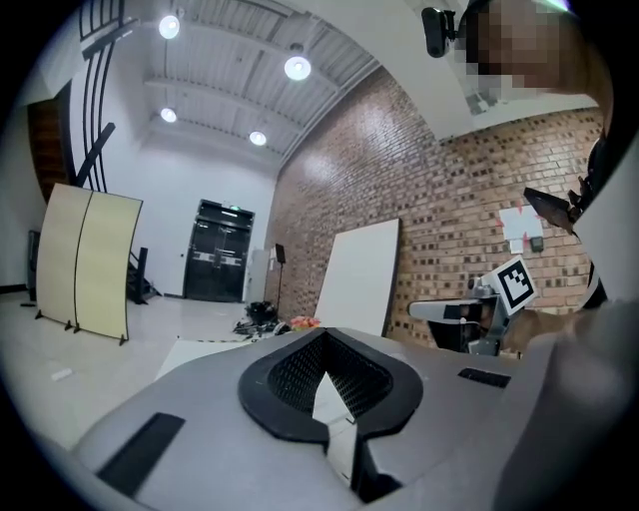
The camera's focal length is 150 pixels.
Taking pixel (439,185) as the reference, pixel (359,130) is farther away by 38.4 inches.
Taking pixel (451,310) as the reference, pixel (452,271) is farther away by 29.4 inches.
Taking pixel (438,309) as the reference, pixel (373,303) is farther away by 39.4 inches.
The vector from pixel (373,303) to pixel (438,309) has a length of 42.6 inches.
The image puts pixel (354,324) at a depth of 48.8 inches.
